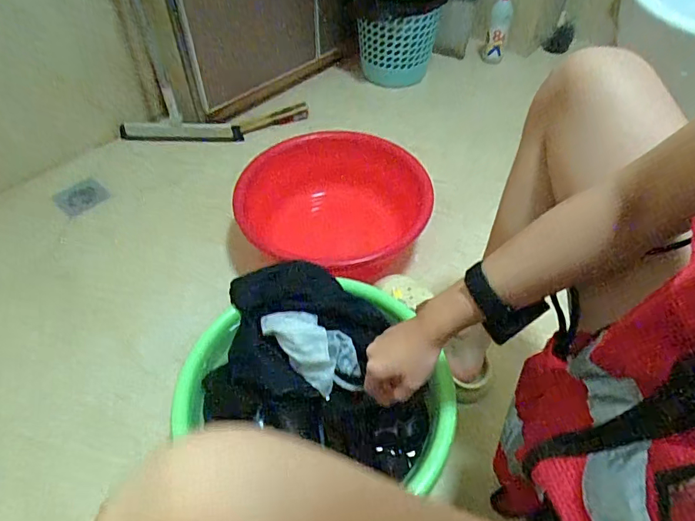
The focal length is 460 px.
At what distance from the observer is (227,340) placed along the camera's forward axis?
2.200 ft

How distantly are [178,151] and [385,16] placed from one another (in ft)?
1.96

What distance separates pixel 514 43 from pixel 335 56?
21.13 inches

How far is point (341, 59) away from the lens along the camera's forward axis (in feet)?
4.52

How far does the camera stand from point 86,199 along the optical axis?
101.0 centimetres

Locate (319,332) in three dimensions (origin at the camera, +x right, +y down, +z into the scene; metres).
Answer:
(-0.037, 0.096, 0.615)

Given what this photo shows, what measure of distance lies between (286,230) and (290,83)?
0.56 meters

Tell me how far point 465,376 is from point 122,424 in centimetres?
53.0

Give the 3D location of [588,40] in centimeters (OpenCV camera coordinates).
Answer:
(75.7, -69.0, 145.2)

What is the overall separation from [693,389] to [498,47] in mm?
1331

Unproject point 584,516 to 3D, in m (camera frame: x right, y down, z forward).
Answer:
(0.152, 0.164, 0.295)

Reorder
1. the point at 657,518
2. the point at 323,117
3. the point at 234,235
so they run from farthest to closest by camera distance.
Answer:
1. the point at 323,117
2. the point at 234,235
3. the point at 657,518

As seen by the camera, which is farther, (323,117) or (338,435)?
(323,117)

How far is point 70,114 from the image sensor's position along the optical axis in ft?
3.50

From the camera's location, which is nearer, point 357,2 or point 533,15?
point 357,2

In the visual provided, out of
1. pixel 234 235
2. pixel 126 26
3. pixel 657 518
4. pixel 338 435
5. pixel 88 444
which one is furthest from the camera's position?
pixel 126 26

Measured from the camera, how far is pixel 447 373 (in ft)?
2.04

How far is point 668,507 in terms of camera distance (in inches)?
9.32

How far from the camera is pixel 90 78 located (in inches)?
40.21

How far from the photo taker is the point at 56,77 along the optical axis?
1.01 meters

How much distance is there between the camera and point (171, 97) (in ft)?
3.67

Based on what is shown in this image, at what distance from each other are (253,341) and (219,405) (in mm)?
103
